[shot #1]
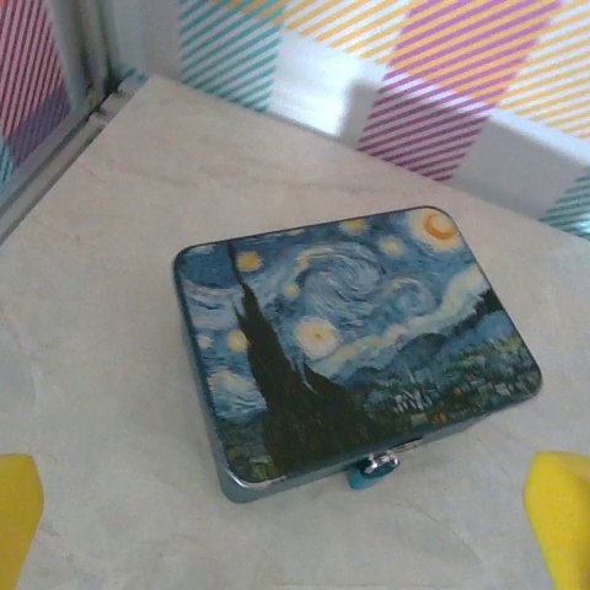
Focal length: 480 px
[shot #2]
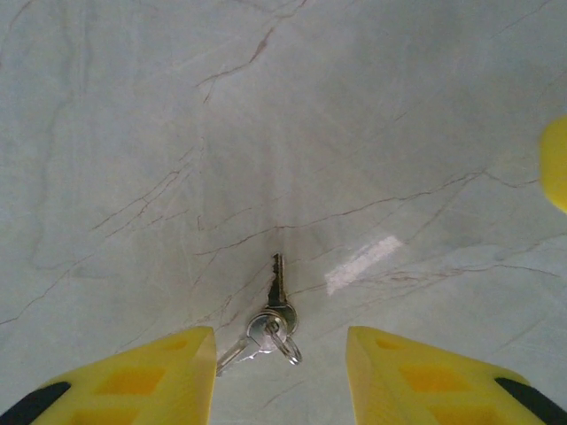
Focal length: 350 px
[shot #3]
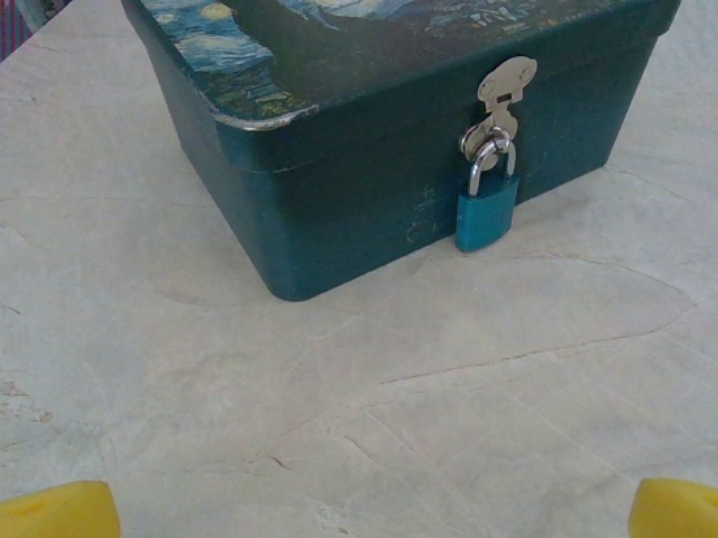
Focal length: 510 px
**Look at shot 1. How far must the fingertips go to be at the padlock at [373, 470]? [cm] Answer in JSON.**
{"estimate_cm": 18.1}

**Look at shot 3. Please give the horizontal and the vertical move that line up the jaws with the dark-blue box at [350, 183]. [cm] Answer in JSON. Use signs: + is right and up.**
{"right_cm": -0.6, "up_cm": 4.0}

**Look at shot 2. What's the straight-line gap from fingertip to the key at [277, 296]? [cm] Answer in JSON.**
{"estimate_cm": 2.8}

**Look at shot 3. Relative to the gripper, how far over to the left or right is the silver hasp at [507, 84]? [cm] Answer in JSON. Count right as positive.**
{"right_cm": 4.2}

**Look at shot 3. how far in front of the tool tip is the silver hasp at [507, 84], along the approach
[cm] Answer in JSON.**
{"estimate_cm": 10.3}

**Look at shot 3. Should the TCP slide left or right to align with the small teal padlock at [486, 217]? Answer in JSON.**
{"estimate": "right"}

